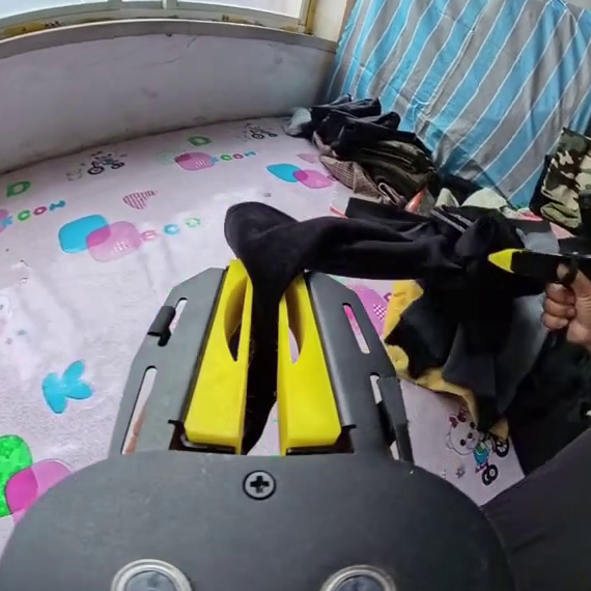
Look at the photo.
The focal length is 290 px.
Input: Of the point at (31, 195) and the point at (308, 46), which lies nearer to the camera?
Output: The point at (31, 195), by the look of it.
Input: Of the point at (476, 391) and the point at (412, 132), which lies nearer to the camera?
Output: The point at (476, 391), by the look of it.
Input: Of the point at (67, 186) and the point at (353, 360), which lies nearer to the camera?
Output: The point at (353, 360), by the look of it.
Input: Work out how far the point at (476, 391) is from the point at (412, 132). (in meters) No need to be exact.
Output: About 1.04 metres.
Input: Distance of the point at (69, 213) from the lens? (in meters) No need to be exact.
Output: 0.56 metres.
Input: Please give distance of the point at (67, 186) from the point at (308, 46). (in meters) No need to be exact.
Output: About 1.21 metres, straight-line.
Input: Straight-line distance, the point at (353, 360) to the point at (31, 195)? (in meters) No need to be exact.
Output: Roughly 0.94 metres.
